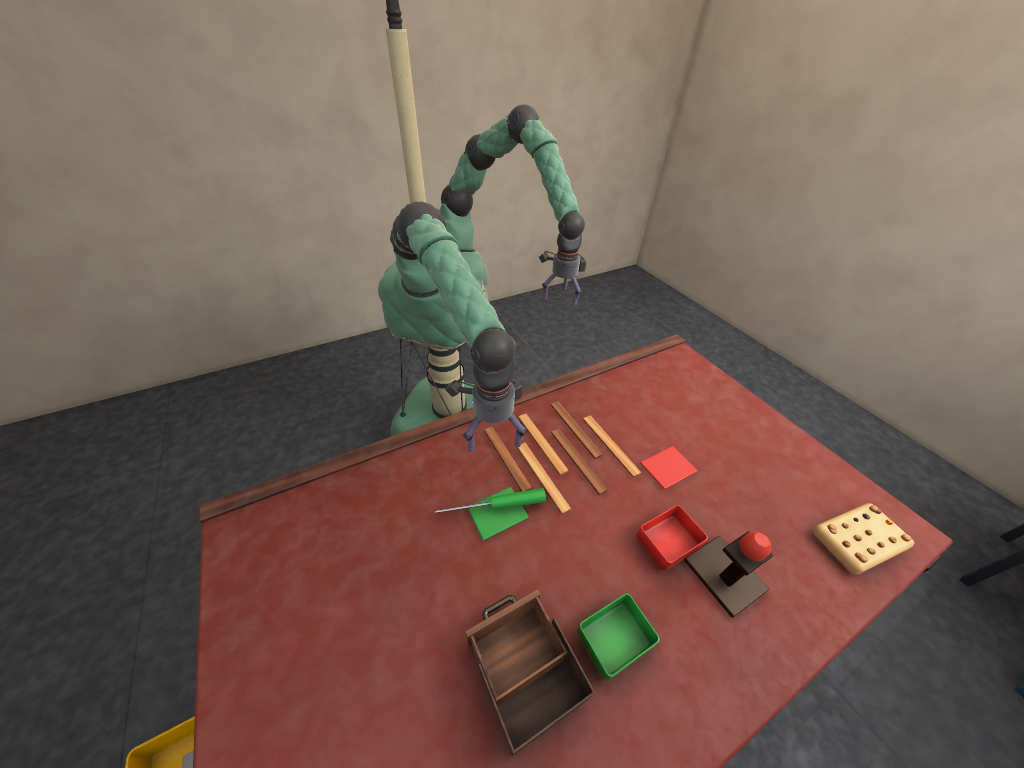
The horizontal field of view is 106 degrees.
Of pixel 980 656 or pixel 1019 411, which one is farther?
pixel 1019 411

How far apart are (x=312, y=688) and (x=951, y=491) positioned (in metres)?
2.83

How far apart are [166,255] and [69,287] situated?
0.42 meters

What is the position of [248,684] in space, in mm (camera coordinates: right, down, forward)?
(-496, 566, 726)

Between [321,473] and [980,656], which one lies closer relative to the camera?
[321,473]

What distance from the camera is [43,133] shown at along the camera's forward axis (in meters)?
1.50

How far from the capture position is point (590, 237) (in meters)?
3.14

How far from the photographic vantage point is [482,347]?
25.60 inches

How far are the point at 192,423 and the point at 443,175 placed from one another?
1.97 m

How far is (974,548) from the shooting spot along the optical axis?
5.622ft

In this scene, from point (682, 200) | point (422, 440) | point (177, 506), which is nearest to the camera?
point (422, 440)

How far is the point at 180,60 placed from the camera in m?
1.55

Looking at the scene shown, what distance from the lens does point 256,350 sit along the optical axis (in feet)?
7.94

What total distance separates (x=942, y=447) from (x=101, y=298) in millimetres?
4385

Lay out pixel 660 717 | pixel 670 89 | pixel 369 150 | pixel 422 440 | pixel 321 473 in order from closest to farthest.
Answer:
1. pixel 660 717
2. pixel 321 473
3. pixel 422 440
4. pixel 369 150
5. pixel 670 89

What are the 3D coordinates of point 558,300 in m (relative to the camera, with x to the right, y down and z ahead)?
(0.374, -0.671, 3.102)

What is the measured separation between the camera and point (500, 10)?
76.27 inches

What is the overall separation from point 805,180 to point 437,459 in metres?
2.62

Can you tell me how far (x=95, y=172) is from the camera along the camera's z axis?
1.63 metres

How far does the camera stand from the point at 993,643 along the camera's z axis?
57.00 inches

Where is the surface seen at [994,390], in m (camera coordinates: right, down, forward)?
(2.285, 0.031, 1.827)

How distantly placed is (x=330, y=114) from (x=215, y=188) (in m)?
0.65

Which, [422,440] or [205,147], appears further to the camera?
[205,147]
